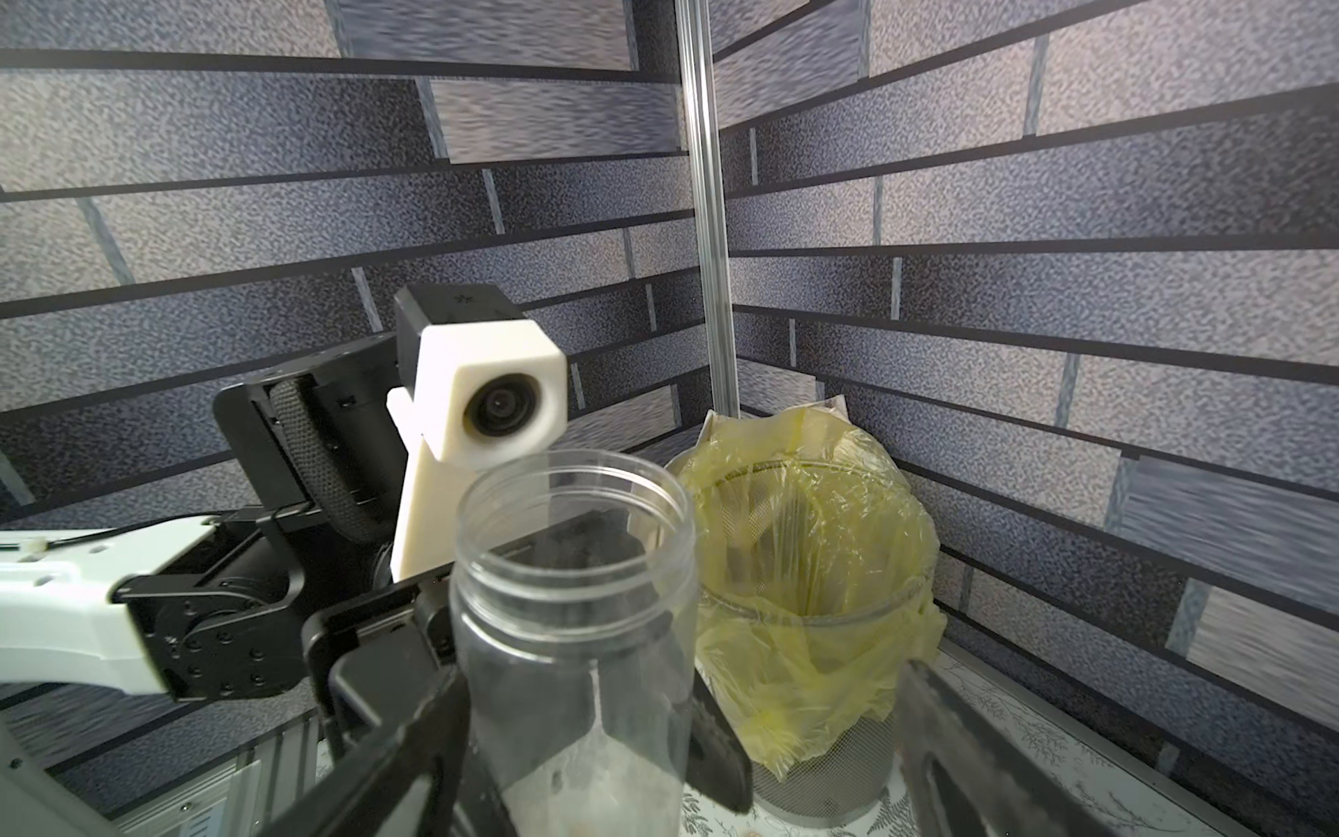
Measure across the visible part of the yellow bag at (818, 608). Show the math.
Actual size ≈ 28.6 cm
Endpoints: (790, 409), (837, 737)
Size in pixels = √((837 − 790)² + (737 − 409)²) = 331 px
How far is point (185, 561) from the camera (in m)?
0.209
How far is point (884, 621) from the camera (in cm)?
34.2
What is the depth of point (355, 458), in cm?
19.1
